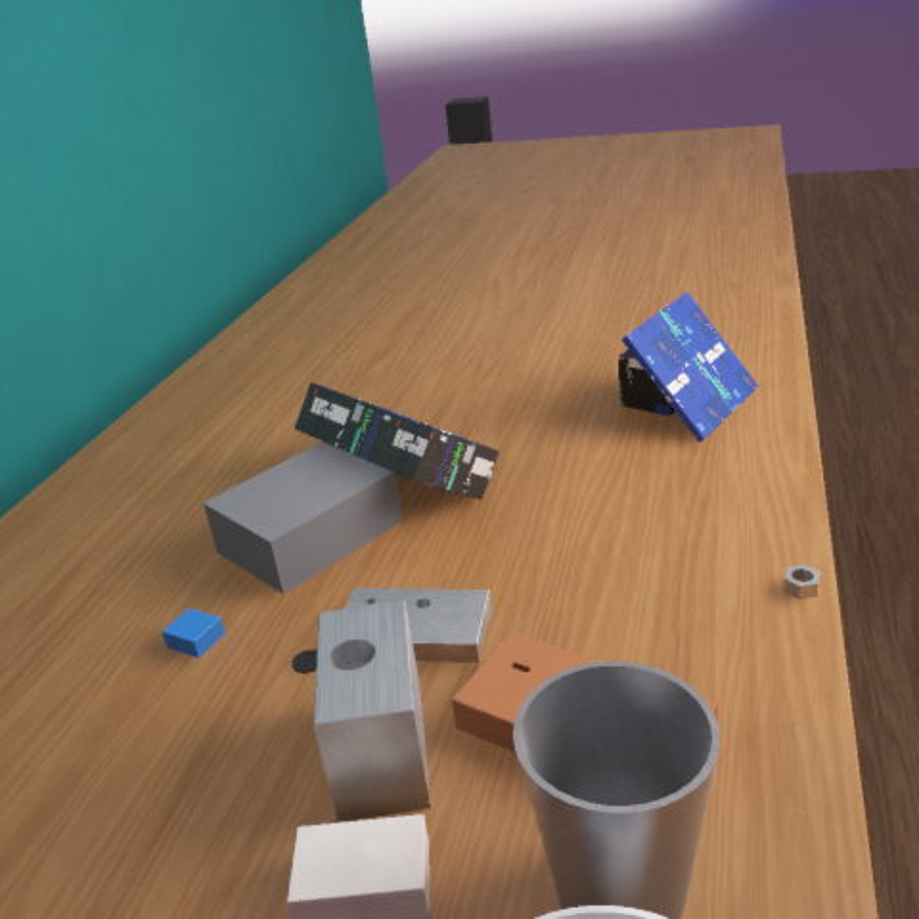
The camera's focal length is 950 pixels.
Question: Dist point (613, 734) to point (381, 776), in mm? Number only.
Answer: 114

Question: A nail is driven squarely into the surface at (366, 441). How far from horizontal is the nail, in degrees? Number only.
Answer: 38

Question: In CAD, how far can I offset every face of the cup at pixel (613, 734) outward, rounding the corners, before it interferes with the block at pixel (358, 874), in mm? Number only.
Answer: 54

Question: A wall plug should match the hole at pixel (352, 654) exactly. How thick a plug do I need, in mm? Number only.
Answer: 23

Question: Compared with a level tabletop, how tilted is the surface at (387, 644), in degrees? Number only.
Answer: 0

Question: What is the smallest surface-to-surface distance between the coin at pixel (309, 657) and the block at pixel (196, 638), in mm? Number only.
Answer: 57

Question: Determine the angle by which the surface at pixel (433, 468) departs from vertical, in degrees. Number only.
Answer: 0

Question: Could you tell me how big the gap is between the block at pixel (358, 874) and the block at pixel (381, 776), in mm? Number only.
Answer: 18

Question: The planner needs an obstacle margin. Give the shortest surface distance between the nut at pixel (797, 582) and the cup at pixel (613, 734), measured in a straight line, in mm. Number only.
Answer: 198

